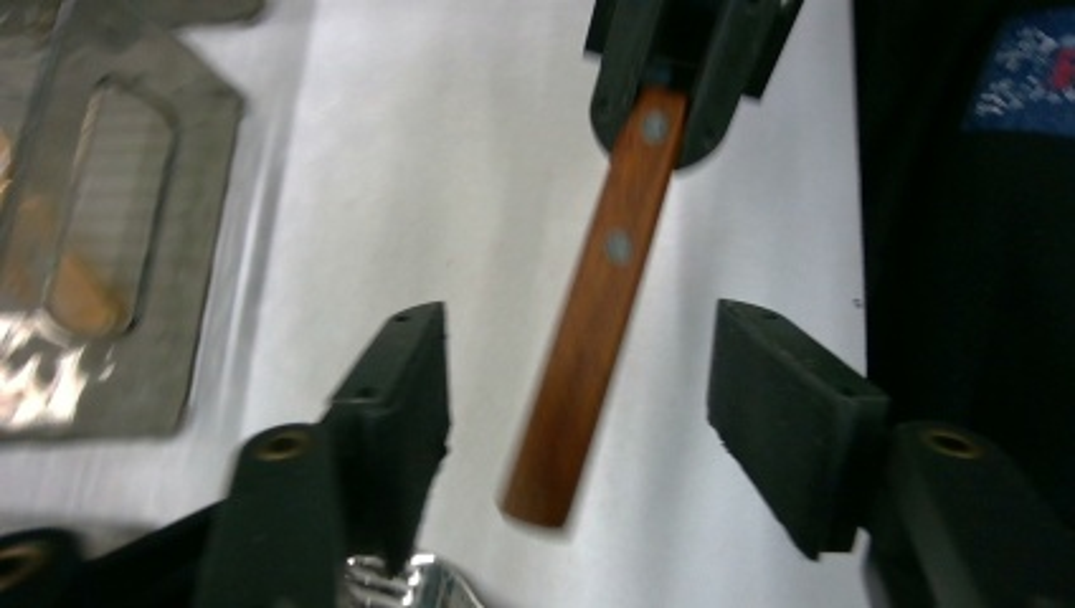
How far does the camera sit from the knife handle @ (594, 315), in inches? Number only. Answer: 4.4
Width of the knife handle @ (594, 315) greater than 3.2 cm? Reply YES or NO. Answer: NO.
